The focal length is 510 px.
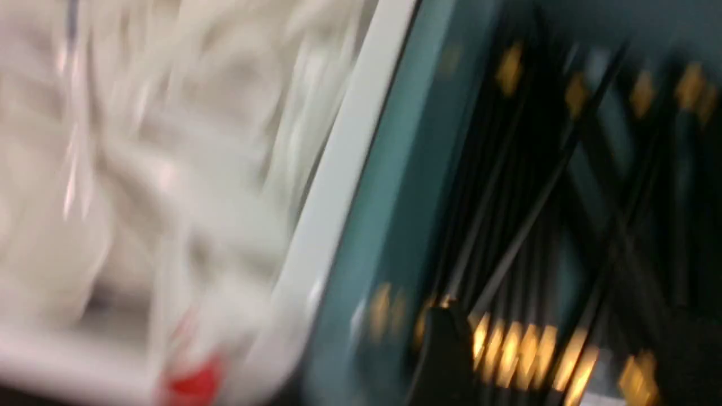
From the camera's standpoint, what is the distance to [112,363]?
15.6cm

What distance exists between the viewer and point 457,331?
9.9 centimetres

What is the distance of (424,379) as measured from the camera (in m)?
0.09
